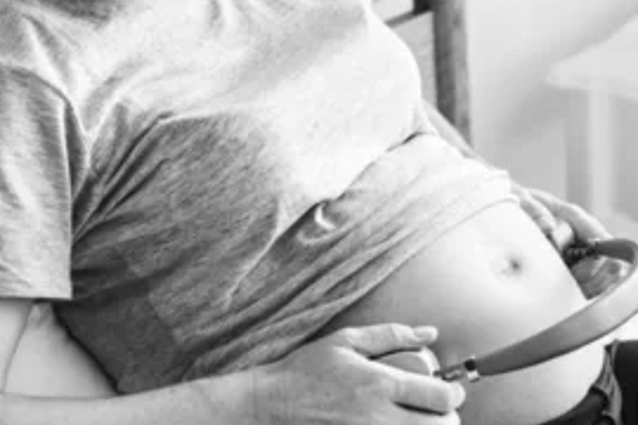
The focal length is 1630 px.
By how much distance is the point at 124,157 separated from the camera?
1.23 m

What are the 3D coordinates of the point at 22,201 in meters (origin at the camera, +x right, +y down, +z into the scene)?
(-0.21, -0.01, 1.13)

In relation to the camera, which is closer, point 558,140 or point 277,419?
point 277,419

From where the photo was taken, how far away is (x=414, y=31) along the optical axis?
1907mm

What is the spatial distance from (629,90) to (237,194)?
43.4 inches

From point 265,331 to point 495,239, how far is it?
0.22 metres

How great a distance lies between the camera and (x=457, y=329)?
4.04 feet

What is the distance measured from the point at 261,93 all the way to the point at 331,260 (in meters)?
0.15

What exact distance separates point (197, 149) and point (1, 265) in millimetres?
194

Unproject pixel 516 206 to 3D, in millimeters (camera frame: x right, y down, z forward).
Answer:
(167, -5, 1391)

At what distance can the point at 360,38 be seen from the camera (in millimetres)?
1390

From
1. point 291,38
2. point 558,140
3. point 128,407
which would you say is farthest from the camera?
point 558,140

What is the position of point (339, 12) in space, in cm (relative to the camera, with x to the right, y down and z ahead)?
(2, -17, 140)

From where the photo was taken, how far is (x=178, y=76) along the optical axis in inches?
50.1

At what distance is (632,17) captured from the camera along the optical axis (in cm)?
259

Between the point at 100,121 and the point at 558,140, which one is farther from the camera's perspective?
the point at 558,140

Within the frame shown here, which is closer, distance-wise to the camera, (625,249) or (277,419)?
(277,419)

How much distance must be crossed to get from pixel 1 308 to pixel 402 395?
0.93 ft

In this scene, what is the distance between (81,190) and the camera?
120cm

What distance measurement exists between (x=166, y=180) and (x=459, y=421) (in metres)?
0.28

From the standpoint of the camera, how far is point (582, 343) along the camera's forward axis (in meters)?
1.17

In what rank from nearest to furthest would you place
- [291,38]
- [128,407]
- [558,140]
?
1. [128,407]
2. [291,38]
3. [558,140]

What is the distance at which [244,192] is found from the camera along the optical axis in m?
1.23
